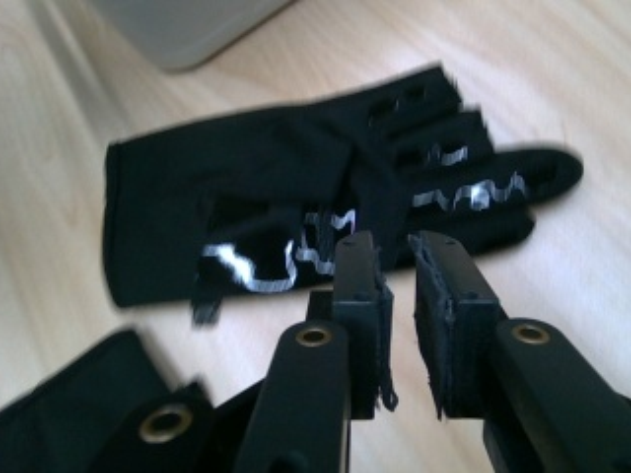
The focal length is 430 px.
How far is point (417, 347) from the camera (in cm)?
18.0
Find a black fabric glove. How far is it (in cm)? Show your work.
Pixel: (241, 192)
Opposite edges: (105, 245), (492, 148)
Size in pixels = √((492 − 105)² + (245 − 148)²) = 399 px
True size ≈ 18.4 cm
Depth = focal length × true size / size in pixels = 430 × 18.4 / 399 = 19.8 cm
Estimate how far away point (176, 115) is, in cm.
23.8
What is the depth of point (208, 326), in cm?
19.8
